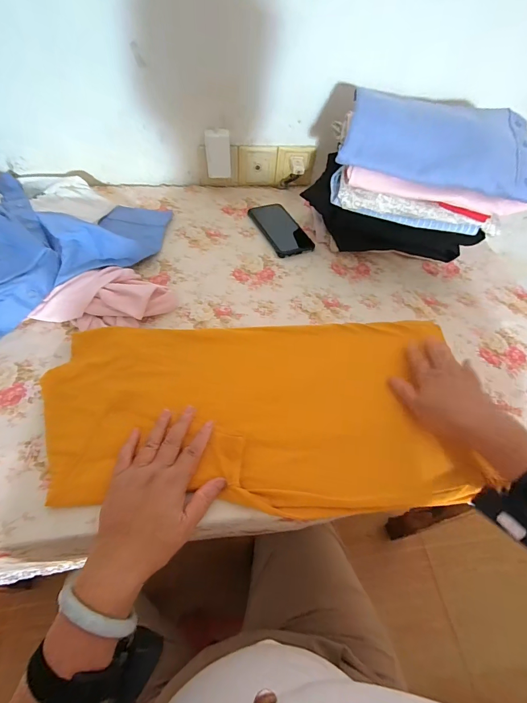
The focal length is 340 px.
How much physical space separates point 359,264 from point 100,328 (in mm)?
468

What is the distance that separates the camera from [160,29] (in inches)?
22.45

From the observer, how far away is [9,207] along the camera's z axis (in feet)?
1.92

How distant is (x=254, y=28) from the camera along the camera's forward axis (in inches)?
23.72

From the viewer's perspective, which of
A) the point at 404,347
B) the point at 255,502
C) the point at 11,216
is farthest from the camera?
the point at 11,216

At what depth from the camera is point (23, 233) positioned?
1.783ft

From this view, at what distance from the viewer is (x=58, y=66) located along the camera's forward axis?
620 mm

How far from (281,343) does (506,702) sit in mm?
1172

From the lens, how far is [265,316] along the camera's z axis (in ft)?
1.79

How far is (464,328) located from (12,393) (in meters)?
0.69

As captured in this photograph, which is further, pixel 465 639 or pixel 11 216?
pixel 465 639

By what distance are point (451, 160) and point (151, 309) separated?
1.628 feet

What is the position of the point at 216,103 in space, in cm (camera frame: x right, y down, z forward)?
(-9.4, -49.7, 67.3)

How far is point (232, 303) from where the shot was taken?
1.836 feet

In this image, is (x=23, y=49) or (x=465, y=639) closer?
(x=23, y=49)

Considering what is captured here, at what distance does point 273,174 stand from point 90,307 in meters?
0.53

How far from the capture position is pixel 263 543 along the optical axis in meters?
0.58

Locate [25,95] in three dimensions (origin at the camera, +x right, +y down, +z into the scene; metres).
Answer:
(-0.449, -0.483, 0.633)

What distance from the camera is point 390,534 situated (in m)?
1.07

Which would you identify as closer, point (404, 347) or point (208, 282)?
point (404, 347)

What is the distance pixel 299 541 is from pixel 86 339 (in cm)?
46.4

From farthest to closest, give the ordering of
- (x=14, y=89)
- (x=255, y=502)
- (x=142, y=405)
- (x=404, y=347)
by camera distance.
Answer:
(x=14, y=89) > (x=404, y=347) > (x=142, y=405) > (x=255, y=502)

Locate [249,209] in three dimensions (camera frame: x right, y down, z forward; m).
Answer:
(-0.030, -0.304, 0.717)
